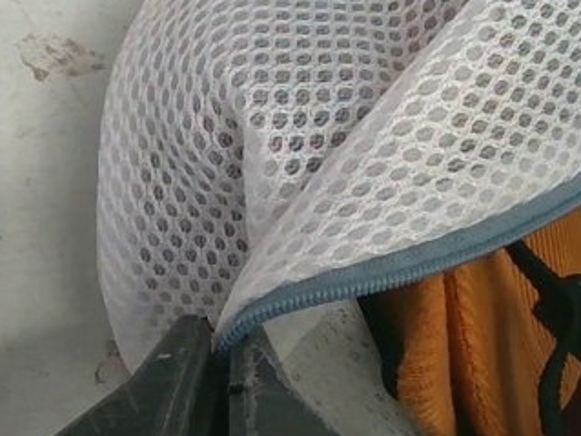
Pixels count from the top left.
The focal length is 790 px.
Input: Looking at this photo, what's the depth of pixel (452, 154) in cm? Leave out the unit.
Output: 13.3
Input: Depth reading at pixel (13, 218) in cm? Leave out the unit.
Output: 18.3
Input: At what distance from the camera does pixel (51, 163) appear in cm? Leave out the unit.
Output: 19.0
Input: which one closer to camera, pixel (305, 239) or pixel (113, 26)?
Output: pixel (305, 239)
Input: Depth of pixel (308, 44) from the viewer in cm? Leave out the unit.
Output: 14.5
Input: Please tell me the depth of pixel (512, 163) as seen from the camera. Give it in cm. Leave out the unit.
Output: 13.7
